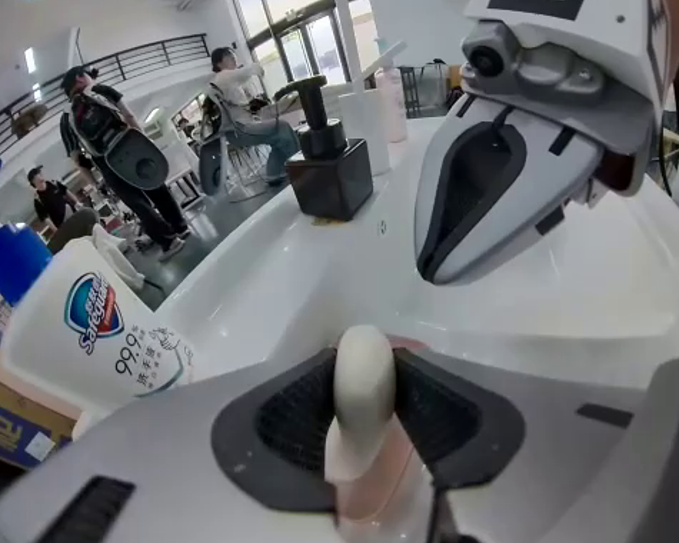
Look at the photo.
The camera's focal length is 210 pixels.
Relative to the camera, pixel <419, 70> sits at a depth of 247 centimetres.
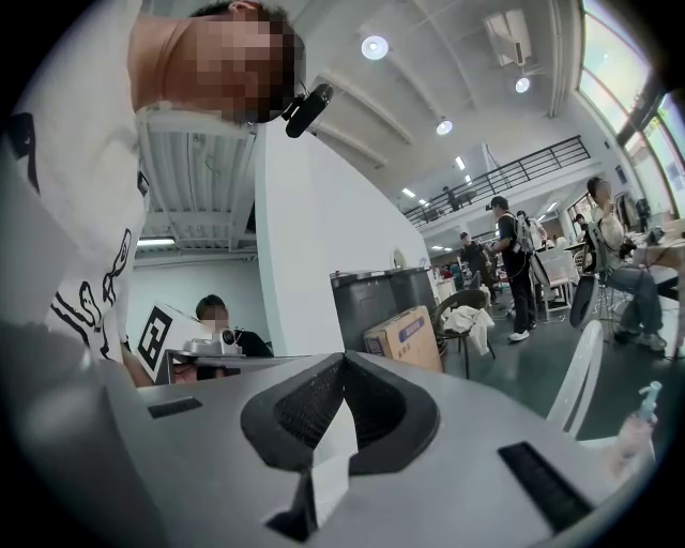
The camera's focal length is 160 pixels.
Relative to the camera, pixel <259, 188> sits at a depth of 66 centimetres.
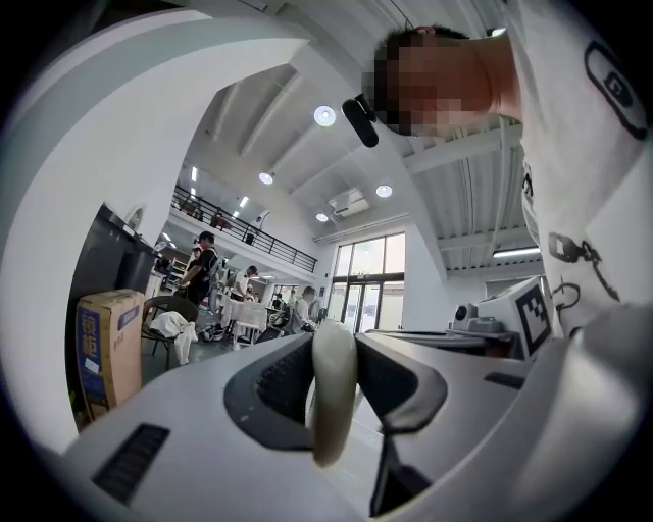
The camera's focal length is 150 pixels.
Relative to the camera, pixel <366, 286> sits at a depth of 544 centimetres.
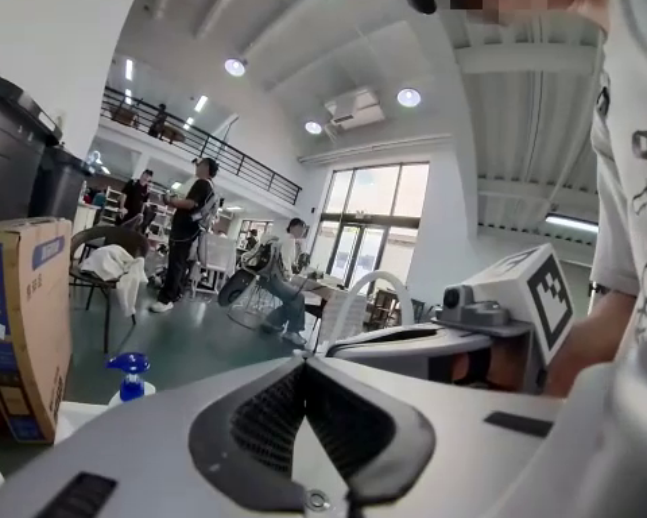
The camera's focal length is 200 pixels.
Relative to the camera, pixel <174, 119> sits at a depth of 379 centimetres.
